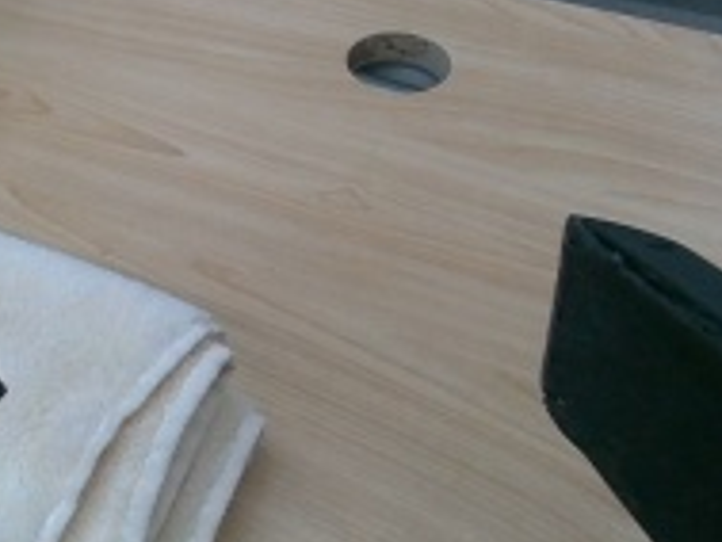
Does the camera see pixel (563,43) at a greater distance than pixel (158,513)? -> Yep
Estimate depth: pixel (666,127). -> 0.383 m
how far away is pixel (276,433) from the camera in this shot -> 0.267 m
